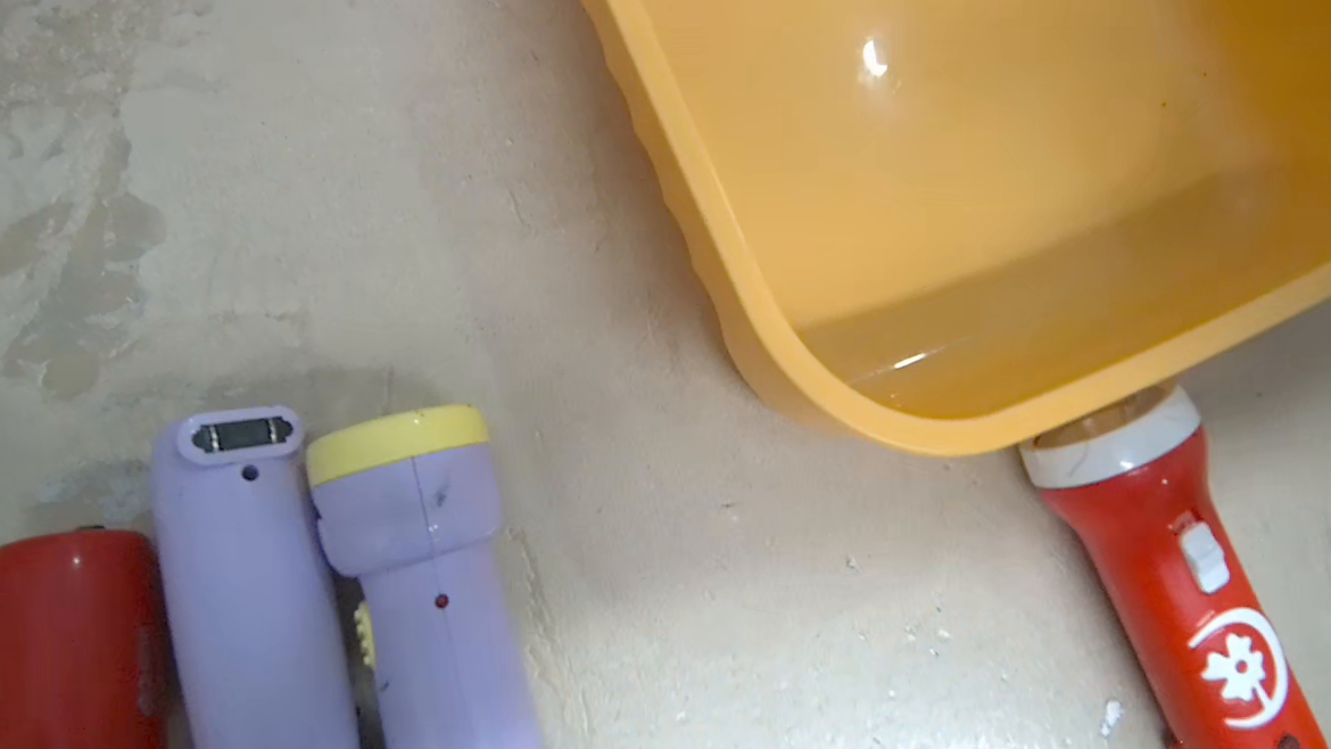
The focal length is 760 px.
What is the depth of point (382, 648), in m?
0.182
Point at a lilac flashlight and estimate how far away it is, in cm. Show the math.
Position in the image: (408, 515)
Opposite edges: (377, 697), (523, 666)
Size in the image = sqrt((523 - 377)^2 + (697 - 666)^2) = 149 px
Physical size ≈ 3.4 cm
Distance from the camera = focal length * physical size / size in the image = 760 * 3.4 / 149 = 17.3 cm
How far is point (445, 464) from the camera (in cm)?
18.3
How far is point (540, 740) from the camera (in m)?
0.194
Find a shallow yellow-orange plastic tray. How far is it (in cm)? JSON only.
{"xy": [1053, 116], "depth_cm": 27.6}
